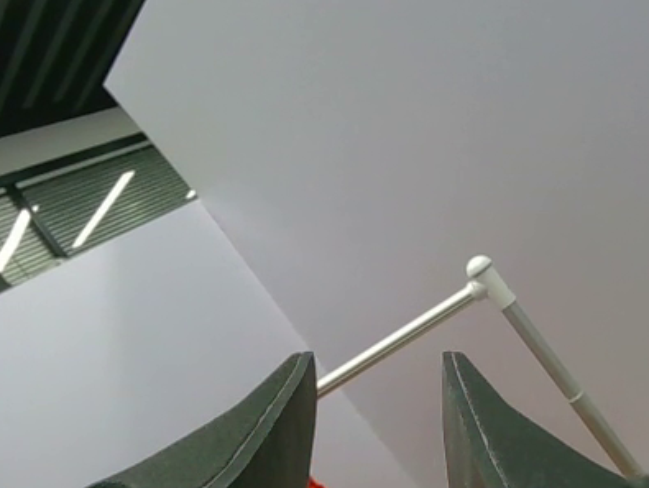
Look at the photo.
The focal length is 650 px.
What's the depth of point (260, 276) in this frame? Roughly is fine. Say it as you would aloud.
One thousand two hundred eighty-two millimetres
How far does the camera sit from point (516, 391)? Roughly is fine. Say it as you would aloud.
One thousand eleven millimetres
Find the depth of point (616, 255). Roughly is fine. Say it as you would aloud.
Eight hundred ten millimetres
